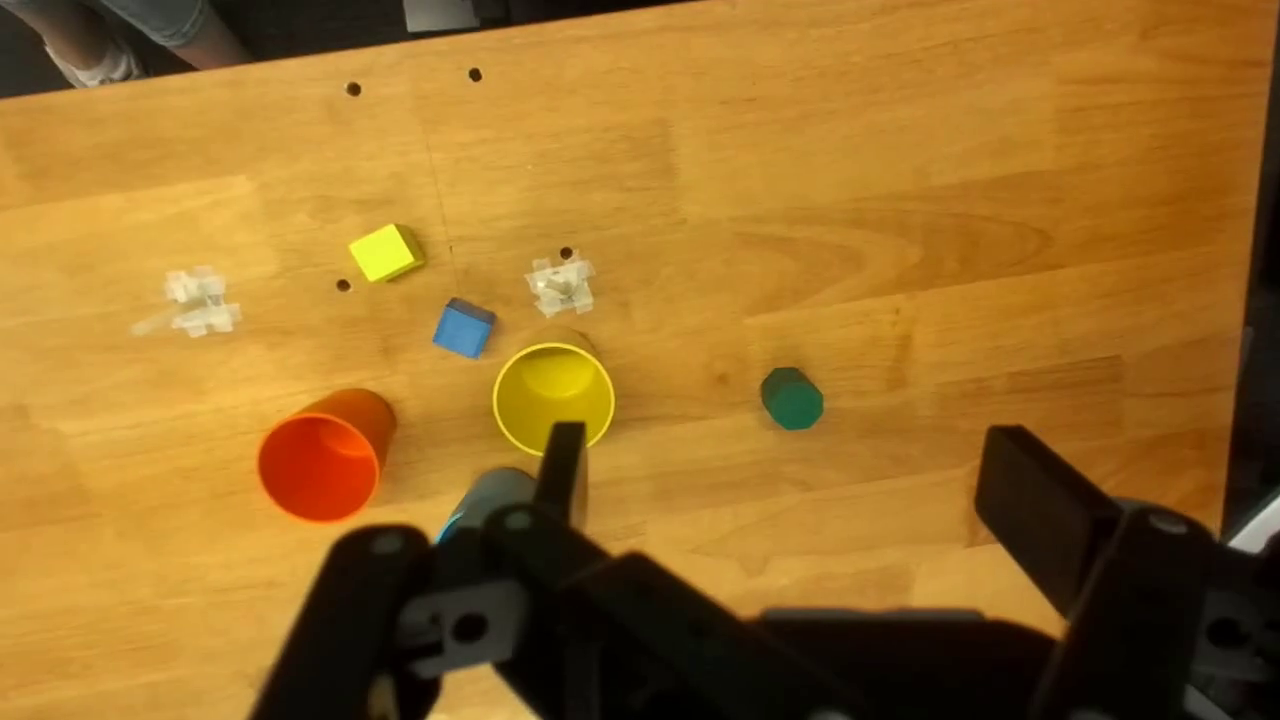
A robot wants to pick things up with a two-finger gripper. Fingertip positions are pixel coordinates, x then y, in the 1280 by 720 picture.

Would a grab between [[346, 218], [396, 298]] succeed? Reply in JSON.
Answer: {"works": true}

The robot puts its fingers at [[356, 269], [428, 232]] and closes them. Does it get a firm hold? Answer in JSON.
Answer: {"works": true}

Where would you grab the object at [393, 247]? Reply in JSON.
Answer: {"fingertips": [[341, 258], [443, 240]]}

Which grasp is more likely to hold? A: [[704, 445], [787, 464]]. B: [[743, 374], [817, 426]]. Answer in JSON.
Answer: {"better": "B", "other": "misses"}

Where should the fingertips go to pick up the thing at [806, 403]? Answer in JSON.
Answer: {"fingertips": [[755, 416], [819, 369]]}

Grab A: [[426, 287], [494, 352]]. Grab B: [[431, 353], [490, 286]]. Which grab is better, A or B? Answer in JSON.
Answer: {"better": "B", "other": "blocked"}

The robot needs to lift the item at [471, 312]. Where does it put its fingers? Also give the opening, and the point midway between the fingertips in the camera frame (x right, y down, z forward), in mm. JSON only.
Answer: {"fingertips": [[443, 360], [493, 287]], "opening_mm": 67, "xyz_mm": [-126, -28, 530]}

